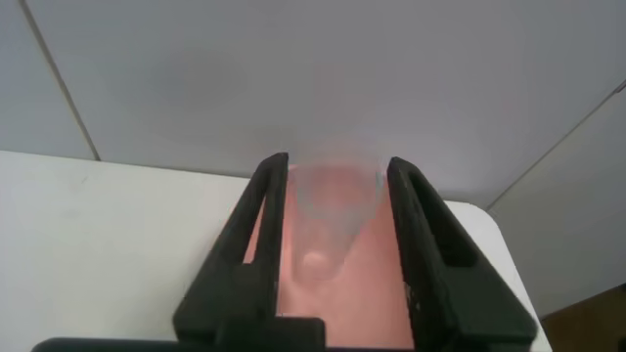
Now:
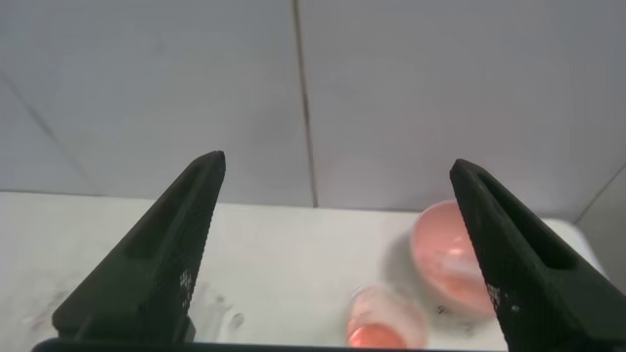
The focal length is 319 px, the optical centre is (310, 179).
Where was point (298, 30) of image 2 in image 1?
out of view
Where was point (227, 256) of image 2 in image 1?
out of view
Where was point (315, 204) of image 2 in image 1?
[93, 156]
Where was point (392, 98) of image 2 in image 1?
out of view
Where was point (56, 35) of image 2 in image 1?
out of view
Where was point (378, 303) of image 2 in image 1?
out of view
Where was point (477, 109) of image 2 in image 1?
out of view
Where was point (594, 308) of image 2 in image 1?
on the gripper
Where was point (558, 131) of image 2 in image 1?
[512, 59]
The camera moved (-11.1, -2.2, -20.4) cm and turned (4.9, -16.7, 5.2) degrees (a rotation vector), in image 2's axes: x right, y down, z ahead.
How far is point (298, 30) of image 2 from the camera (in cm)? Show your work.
Match in image 1: out of view, so can't triangulate
Depth by eye ≈ 32.9 cm
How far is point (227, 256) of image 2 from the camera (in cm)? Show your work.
Match in image 1: out of view, so can't triangulate
Depth by eye ≈ 47.6 cm
